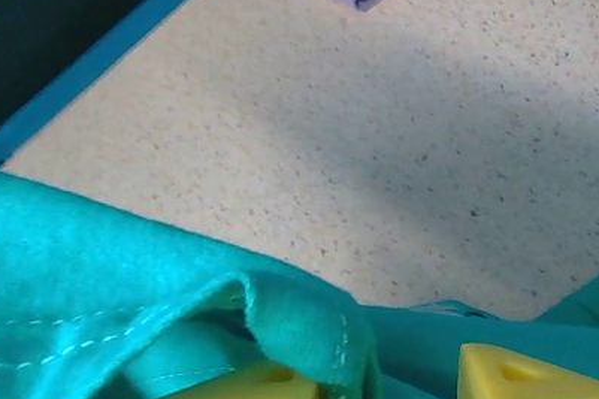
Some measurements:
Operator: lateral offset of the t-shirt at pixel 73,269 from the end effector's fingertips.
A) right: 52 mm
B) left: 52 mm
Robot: B
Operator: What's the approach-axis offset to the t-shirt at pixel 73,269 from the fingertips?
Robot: 7 mm
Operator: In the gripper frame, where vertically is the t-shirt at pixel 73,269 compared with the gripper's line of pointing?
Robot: Up: 14 mm
